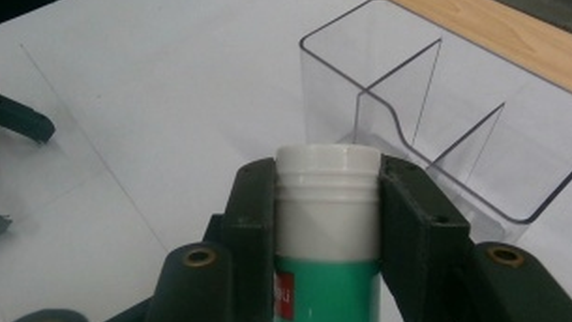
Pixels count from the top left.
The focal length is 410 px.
Does the spot at (407, 124) fall at a range of less than 10 centimeters from the camera?
1: Yes
2: No
2
More than 4 centimeters between the camera and the spot at (289, 266)?
1: No
2: Yes
2
Tell me how far it is between the spot at (407, 124) and the spot at (49, 210).
1: 12.7 centimeters
2: 23.8 centimeters
2
In three-dimensional space, how far apart are the spot at (289, 266) and the spot at (289, 27)?
1: 48.2 centimeters
2: 72.8 centimeters
3: 32.0 centimeters
3
Q: distance between the spot at (362, 29) and the spot at (126, 0)?
1: 54.3 centimeters
2: 29.3 centimeters
2
